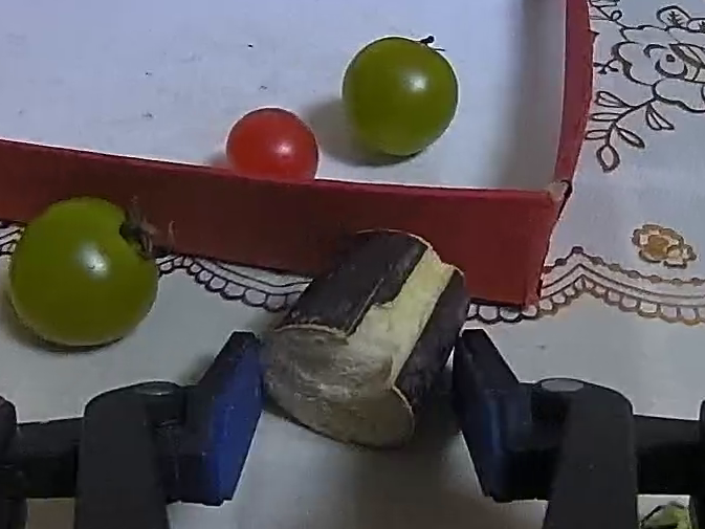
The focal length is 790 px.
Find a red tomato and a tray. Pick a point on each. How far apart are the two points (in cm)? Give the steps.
Red tomato: at (269, 144), depth ≈ 20.4 cm
Tray: at (106, 40), depth ≈ 29.4 cm
Offset across the image ≈ 8.6 cm
Depth offset = 29.4 − 20.4 = 9.0 cm
Total distance = √(offset across the image² + depth offset²) = √(8.6² + 9.0²) = 12.4 cm
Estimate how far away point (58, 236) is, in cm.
16.2
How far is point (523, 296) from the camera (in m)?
0.182
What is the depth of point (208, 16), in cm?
30.7
